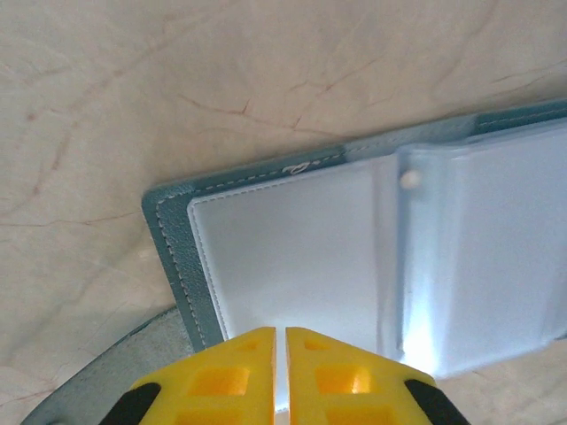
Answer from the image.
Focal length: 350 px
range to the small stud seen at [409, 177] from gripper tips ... 61 millimeters.
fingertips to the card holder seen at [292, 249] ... 27 millimeters.
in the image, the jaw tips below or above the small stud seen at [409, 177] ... Below.
